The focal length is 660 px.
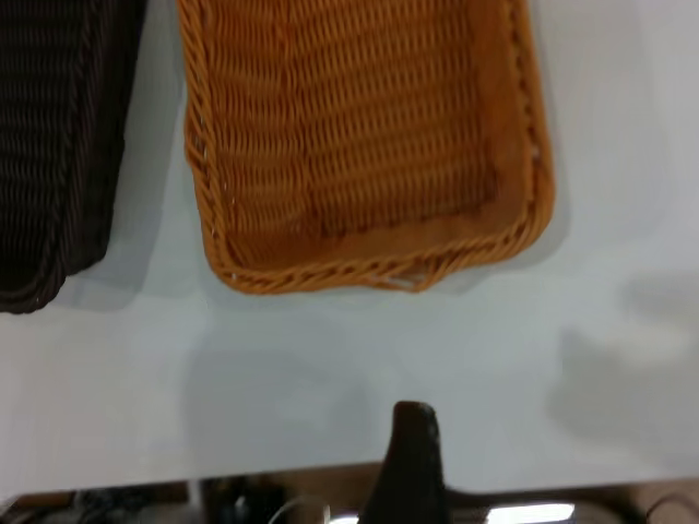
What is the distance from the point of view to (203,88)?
407 mm

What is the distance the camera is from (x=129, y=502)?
524mm

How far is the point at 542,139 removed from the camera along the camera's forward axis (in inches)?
12.82

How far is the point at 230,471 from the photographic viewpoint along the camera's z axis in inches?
18.96

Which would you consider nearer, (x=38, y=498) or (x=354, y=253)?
(x=354, y=253)

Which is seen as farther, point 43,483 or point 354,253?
point 43,483

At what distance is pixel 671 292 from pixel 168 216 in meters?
0.35

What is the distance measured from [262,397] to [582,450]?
214 millimetres

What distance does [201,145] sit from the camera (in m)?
0.41

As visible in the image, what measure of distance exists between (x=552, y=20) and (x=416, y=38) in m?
0.09

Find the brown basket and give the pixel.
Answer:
(360, 142)

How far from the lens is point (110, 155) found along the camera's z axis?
0.48 m

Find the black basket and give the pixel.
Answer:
(56, 165)

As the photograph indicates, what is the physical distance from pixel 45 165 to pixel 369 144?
267 millimetres

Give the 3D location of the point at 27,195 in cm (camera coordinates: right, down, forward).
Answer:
(-25.0, -5.7, 53.1)

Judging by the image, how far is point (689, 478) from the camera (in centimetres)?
37.9

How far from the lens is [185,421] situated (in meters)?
0.49

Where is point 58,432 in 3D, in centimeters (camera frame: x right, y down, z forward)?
(-22.8, 13.2, 53.7)
